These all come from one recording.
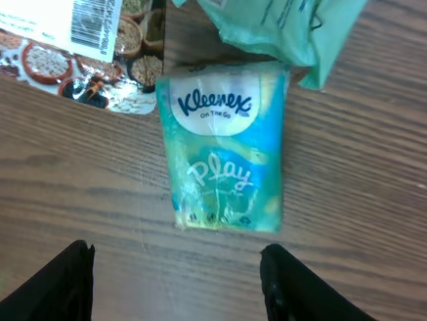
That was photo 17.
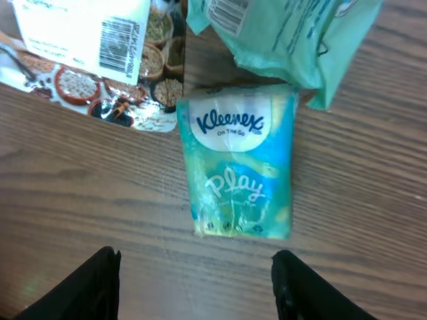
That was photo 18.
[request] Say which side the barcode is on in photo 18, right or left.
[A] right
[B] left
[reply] B
